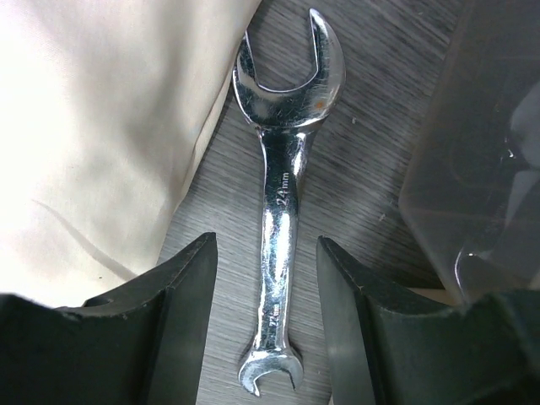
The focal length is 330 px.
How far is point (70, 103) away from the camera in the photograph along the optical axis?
108 millimetres

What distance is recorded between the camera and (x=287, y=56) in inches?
5.45

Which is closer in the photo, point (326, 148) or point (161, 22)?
point (161, 22)

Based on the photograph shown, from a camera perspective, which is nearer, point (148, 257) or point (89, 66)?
point (89, 66)

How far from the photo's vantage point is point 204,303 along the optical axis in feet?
0.392

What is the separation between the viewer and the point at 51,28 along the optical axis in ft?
0.320

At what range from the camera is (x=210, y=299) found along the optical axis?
0.131 meters

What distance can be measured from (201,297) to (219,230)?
2.42 inches

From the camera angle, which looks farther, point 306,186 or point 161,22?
point 306,186

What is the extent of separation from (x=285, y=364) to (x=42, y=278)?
152 millimetres

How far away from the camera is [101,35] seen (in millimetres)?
102

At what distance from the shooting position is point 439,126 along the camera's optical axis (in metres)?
0.156

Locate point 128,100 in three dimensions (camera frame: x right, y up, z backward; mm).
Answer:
(-49, 35, -113)

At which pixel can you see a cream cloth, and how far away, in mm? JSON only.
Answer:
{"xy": [93, 144], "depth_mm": 116}

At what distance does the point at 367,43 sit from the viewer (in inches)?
5.44

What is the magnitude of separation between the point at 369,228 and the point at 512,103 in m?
0.088

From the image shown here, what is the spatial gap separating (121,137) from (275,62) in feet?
0.228

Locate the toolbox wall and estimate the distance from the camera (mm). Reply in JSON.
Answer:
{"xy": [482, 169], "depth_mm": 167}

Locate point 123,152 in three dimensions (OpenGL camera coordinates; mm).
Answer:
(-54, 19, -120)

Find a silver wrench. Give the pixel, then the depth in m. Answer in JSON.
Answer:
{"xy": [283, 194], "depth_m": 0.161}
